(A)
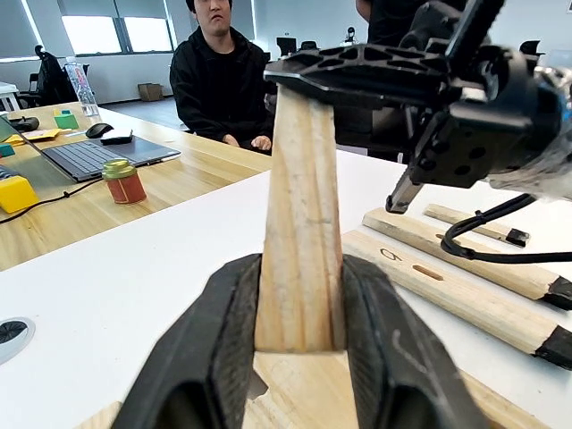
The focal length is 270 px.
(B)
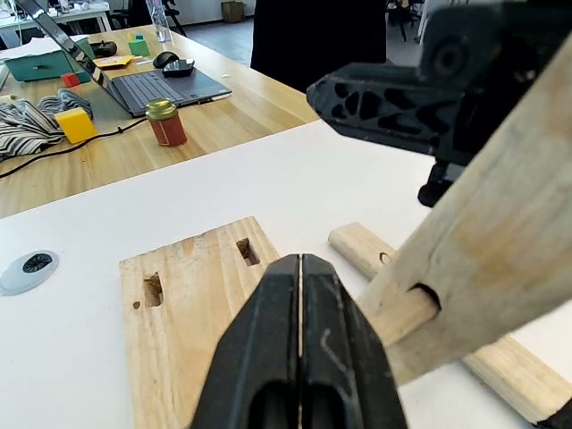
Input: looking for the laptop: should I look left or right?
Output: Left
